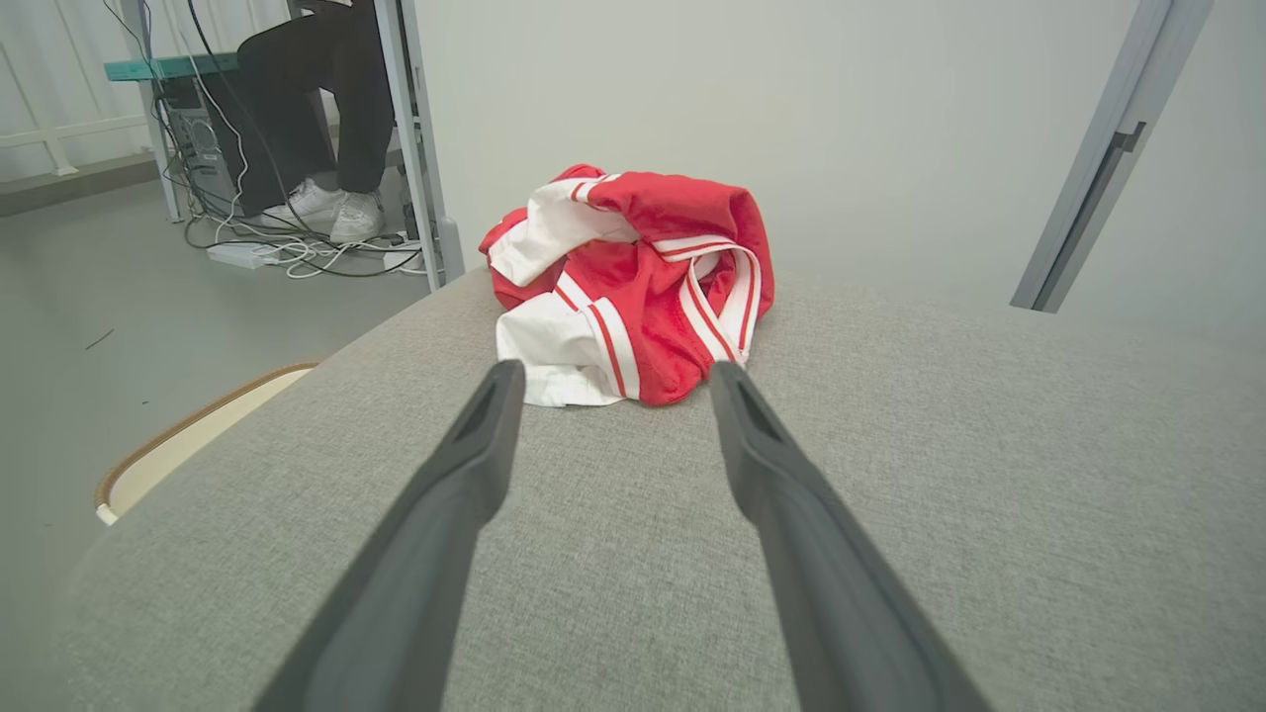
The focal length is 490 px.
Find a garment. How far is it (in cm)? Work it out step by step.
Position in the image: (630, 253)
Endpoints: (625, 173), (629, 398)
Apparent size = sqrt((629 - 625)**2 + (398 - 173)**2) = 225 px
Physical size ~ 13.2 cm
Distance from the camera = focal length * physical size / apparent size = 490 * 13.2 / 225 = 28.7 cm
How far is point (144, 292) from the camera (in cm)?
144.9
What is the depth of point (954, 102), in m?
0.594
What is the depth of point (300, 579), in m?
0.197
